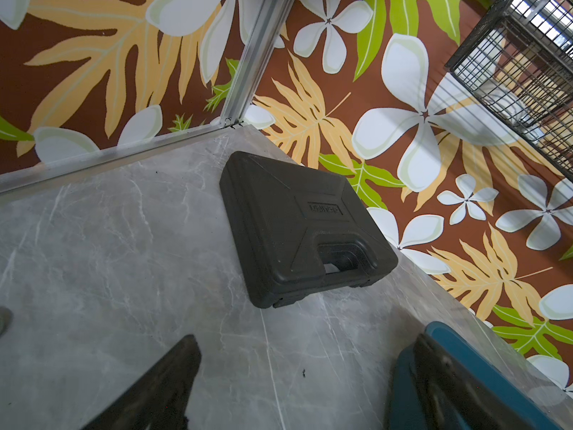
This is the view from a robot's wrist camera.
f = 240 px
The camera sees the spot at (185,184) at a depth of 33.0 cm.
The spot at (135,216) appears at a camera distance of 26.8 cm.
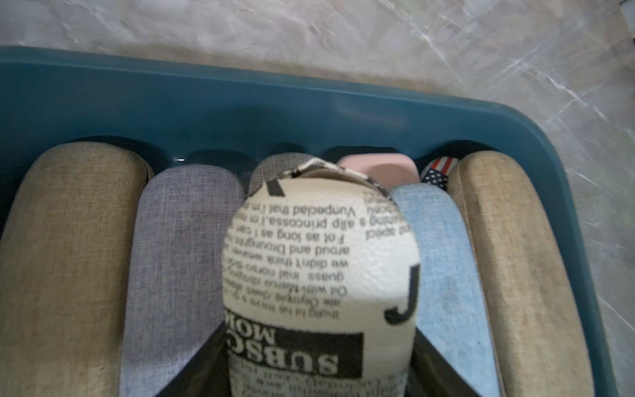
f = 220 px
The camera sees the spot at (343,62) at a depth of 21.6 cm.
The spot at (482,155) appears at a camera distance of 15.2 cm.
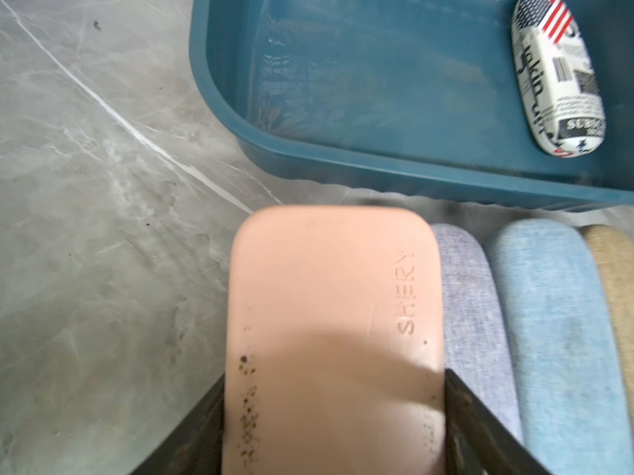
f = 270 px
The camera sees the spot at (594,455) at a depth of 12.1 cm.
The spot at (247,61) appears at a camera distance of 20.4 cm.
